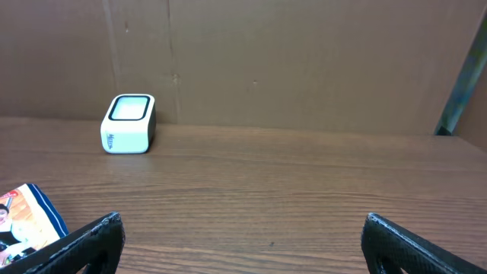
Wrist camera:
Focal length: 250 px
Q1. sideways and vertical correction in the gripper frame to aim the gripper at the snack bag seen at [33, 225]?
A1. 236mm to the left / 136mm down

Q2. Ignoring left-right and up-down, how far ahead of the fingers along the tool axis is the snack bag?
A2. 136mm

